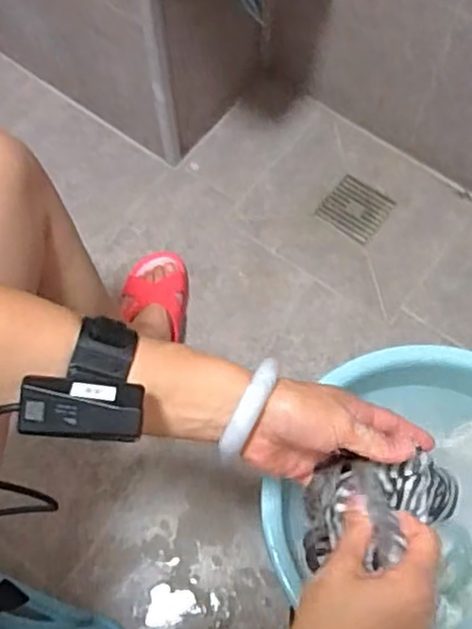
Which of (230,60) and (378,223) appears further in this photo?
(378,223)

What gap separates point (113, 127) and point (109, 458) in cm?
54.1

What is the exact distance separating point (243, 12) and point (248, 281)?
0.370 m

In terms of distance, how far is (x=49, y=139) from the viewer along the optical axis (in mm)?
1106

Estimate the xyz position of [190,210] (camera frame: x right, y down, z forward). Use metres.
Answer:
(-0.073, -0.163, 1.083)

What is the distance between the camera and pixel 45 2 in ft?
3.195

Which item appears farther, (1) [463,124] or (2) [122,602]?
(1) [463,124]

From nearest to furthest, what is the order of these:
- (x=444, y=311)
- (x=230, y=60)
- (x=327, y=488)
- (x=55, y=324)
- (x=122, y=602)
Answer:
(x=55, y=324) → (x=327, y=488) → (x=122, y=602) → (x=230, y=60) → (x=444, y=311)

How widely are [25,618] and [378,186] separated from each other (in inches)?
31.61

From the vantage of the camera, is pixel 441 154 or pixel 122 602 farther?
pixel 441 154

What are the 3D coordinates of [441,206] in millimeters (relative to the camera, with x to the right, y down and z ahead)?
(321, -169, 1090)

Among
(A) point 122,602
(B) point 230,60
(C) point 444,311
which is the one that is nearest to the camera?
(A) point 122,602

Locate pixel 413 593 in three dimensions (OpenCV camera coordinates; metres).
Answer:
(0.108, 0.172, 0.419)

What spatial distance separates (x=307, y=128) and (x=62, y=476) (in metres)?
0.674

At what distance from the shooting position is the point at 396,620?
40.9cm

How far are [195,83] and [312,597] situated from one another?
768 mm

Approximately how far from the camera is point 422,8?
909 mm

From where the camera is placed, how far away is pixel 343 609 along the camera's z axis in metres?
0.405

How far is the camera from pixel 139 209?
1.077m

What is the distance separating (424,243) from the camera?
1.071 meters

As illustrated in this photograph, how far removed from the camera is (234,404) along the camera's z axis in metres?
0.432

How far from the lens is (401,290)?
104.9 centimetres

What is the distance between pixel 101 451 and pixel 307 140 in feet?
1.969
